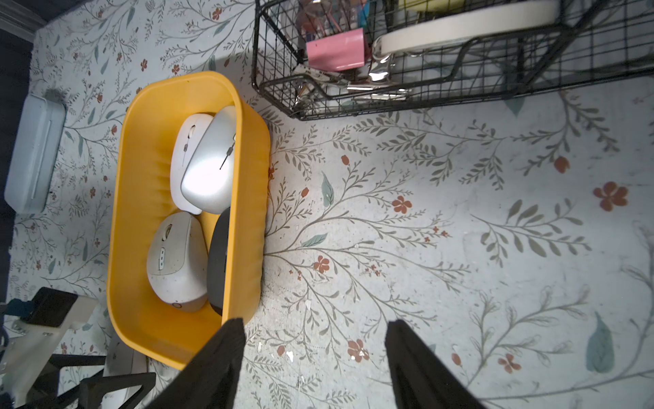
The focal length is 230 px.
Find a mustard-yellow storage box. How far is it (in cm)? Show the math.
Pixel: (164, 333)
Edges: (113, 214), (264, 225)
Size in pixels = √((264 − 113)² + (225 − 214)²) = 151 px
True size ≈ 16.9 cm
Depth = focal length × true size ÷ size in pixels = 230 × 16.9 ÷ 151 = 25.7 cm
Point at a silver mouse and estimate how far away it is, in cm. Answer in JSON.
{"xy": [207, 179], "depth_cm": 24.2}
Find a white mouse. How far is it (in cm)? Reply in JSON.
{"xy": [178, 250], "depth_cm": 25.7}
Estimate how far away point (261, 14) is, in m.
0.174
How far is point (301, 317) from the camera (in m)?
0.231
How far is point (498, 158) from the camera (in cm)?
17.5
